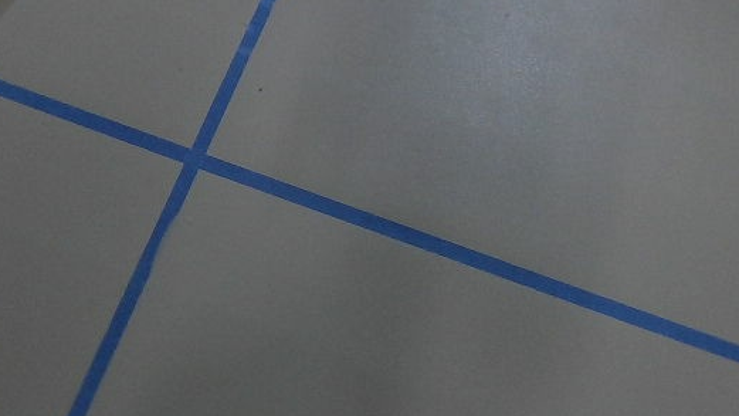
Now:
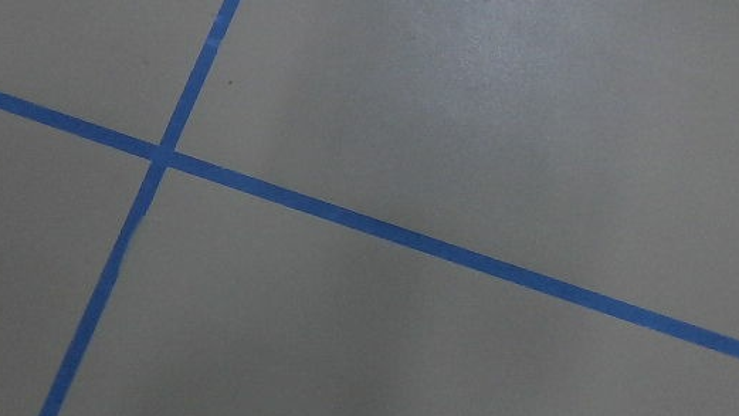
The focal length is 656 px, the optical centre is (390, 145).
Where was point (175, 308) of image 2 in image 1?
[204, 305]
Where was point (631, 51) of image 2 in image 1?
[646, 67]
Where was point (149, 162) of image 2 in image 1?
[182, 164]
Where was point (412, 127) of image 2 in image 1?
[433, 135]
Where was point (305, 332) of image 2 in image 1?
[328, 331]
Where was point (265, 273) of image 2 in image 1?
[291, 273]
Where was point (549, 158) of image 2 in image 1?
[566, 168]
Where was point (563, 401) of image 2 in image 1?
[577, 403]
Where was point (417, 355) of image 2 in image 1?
[436, 356]
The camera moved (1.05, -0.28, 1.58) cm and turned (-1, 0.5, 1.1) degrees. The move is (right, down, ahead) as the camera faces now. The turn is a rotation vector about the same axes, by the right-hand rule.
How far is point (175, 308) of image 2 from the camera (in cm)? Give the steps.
Match in image 1: (204, 305)
Lens distortion: small
With the camera's turn undone = (204, 305) rotated by (1, -0.5, -1.1) degrees = (202, 297)
Parallax in x = 202 − 175 = 27 px
Pixels from centre = 202 − 390 = -188 px
Depth = (focal length × move right − pixels from centre × move ahead) ÷ parallax = (656 × 1.05 − (-188) × 1.58) ÷ 27 = (688.8 − (-297.04)) ÷ 27 = 985.84 ÷ 27 = 36.5 cm
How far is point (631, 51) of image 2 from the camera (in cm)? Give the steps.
Match in image 1: (646, 67)
Lens distortion: small
With the camera's turn undone = (646, 67) rotated by (1, -0.5, -1.1) degrees = (638, 51)
Parallax in x = 638 − 631 = 7 px, too small to triangulate
Depth ≈ 42.5 cm
